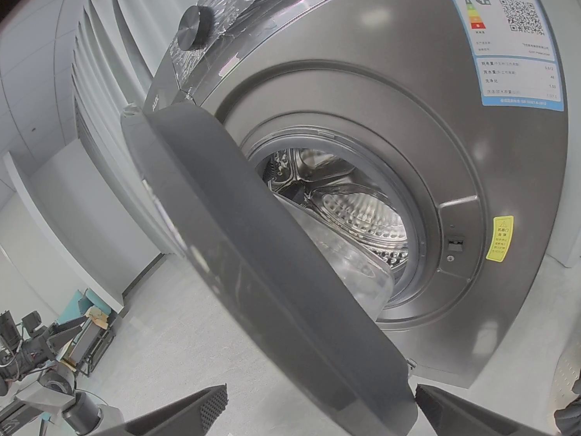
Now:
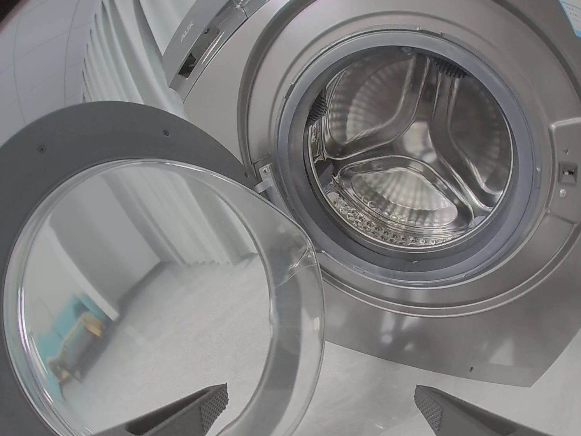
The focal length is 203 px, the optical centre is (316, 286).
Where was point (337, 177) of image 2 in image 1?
[309, 197]
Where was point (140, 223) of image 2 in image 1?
[139, 218]
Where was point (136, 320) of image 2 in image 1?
[140, 312]
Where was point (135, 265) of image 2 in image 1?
[136, 258]
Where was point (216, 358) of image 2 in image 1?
[215, 348]
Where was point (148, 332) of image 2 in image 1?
[154, 324]
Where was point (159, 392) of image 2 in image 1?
[168, 379]
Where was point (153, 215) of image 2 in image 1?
[152, 212]
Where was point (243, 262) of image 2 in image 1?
hidden
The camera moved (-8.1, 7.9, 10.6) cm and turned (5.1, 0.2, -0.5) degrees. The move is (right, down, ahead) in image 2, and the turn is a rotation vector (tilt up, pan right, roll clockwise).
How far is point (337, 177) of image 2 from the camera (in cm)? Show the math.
Match in image 1: (309, 197)
Lens distortion: too large to triangulate
Depth by eye ≈ 53.2 cm
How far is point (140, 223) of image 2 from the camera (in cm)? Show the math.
Match in image 1: (139, 218)
Lens distortion: too large to triangulate
Depth by eye ≈ 198.5 cm
